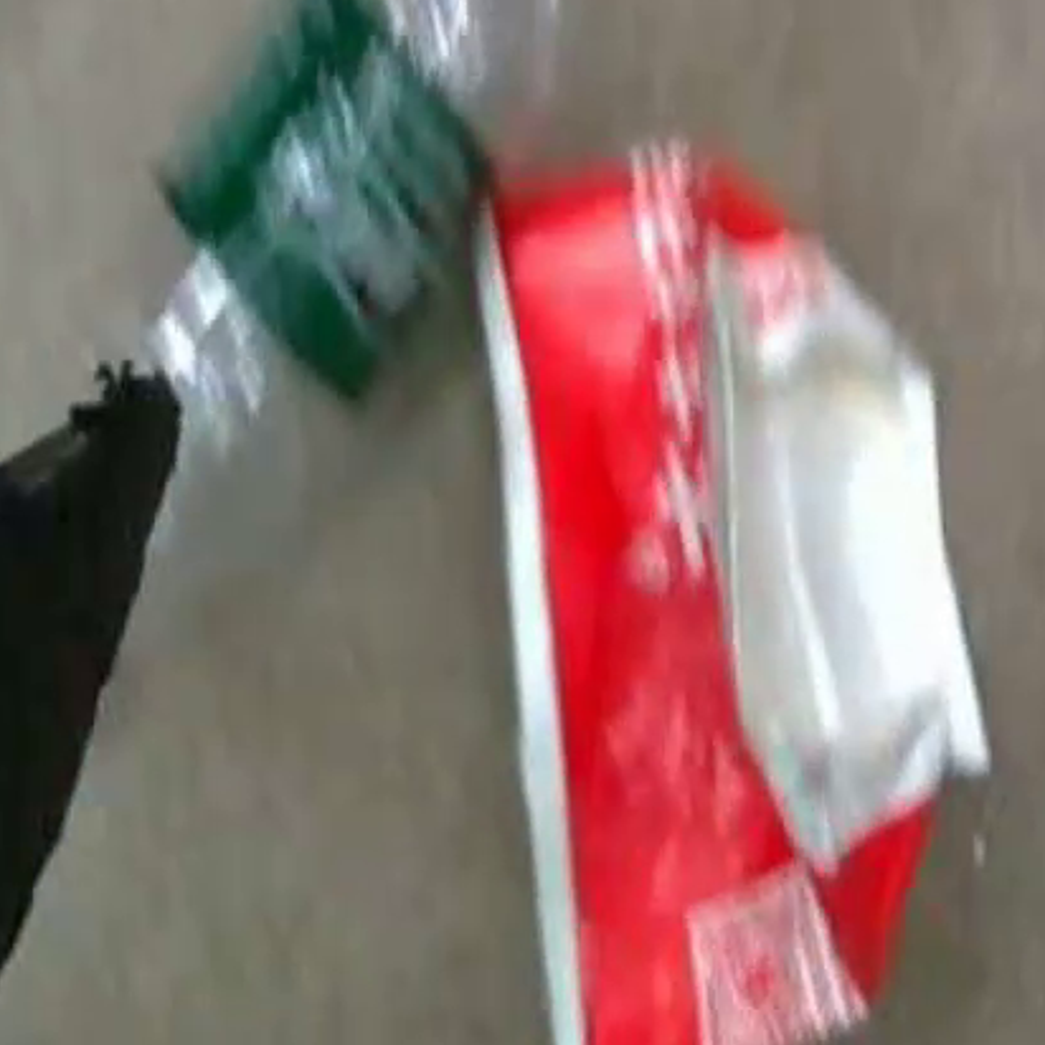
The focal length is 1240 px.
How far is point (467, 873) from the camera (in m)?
0.281
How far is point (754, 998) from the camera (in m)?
0.256
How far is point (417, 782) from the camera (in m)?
0.286
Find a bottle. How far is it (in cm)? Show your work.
Position in the image: (323, 201)
Opposite edges: (169, 162), (457, 306)
Span in pixels = √((457 − 169)² + (306 − 162)²) = 322 px
True span ≈ 7.4 cm
Depth = focal length × true span ÷ span in pixels = 1240 × 7.4 ÷ 322 = 28.5 cm
